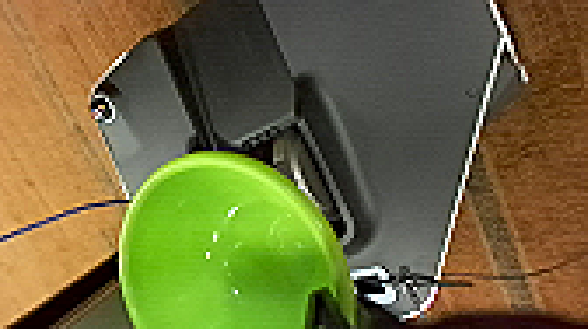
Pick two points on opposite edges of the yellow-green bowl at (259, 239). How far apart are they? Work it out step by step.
Actual span: about 9.8 cm
Edge pixels: (120, 239), (337, 239)
Span in the image = 337 - 120 = 217 px
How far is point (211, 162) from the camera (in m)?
0.129
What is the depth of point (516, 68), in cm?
33.7
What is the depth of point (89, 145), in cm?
108.4
